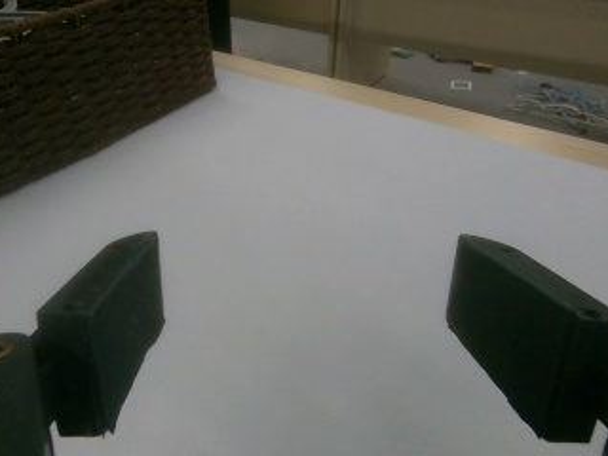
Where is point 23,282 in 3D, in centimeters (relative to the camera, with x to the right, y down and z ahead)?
(-18.3, 3.5, 25.3)

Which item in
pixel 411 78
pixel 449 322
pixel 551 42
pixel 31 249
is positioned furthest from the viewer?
pixel 411 78

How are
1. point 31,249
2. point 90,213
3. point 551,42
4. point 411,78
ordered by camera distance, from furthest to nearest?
1. point 411,78
2. point 551,42
3. point 90,213
4. point 31,249

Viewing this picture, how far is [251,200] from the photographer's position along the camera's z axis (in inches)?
12.80

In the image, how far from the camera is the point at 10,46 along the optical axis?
0.28m

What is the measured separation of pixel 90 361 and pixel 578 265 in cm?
30.5

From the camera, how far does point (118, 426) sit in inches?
7.43

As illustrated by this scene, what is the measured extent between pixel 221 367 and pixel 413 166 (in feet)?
0.80

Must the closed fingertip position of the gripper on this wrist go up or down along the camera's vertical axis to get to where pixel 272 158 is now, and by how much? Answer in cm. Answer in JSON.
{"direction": "up", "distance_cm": 6.9}

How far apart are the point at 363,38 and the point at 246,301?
1.61 metres

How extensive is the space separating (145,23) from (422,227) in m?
0.31

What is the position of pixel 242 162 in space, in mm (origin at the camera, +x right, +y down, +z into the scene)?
(-56, -59, 368)

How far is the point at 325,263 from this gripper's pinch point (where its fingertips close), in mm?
166

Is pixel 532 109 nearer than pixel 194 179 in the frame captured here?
No

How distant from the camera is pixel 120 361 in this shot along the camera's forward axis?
0.245ft

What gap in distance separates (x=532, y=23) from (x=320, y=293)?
144.0 cm

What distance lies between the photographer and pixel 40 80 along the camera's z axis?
0.31m

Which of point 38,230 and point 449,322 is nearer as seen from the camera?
point 449,322

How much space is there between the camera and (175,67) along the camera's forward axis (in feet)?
1.39

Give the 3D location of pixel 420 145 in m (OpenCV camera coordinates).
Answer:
(0.108, -0.077, 0.397)

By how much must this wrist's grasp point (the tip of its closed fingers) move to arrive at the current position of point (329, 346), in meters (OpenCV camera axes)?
(0.015, 0.058, 0.115)

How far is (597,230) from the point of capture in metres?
0.31

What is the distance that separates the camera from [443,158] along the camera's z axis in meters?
0.38

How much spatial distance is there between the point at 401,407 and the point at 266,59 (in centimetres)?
232.4

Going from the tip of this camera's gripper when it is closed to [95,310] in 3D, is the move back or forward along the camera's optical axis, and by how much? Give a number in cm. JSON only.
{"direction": "back", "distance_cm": 4.6}

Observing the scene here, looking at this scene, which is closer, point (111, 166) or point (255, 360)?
point (255, 360)

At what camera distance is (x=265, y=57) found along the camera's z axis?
2291 mm
